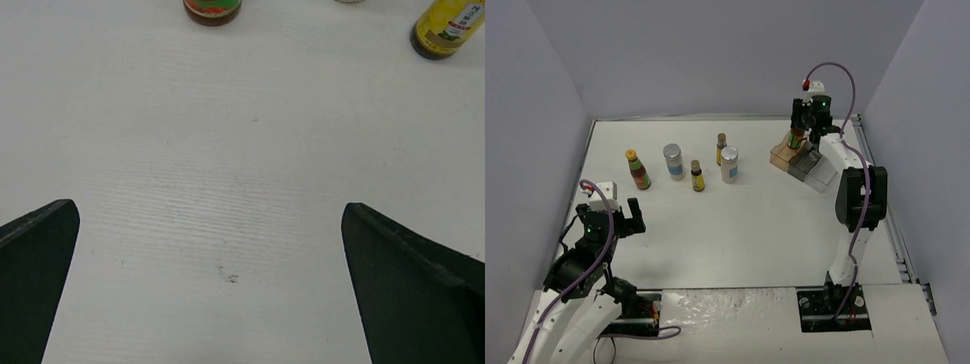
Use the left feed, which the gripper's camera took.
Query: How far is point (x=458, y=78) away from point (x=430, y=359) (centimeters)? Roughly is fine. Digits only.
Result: 36
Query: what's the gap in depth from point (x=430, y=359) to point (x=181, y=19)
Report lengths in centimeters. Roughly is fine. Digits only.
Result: 30
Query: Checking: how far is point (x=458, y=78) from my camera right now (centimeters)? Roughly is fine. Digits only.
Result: 39
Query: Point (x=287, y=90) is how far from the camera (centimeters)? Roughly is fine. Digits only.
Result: 38
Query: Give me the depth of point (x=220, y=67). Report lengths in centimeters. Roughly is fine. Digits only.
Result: 38
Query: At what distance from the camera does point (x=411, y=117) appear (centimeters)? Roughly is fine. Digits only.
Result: 38
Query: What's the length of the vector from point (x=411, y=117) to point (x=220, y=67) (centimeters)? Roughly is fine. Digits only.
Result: 17
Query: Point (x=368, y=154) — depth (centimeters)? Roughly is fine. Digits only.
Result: 37
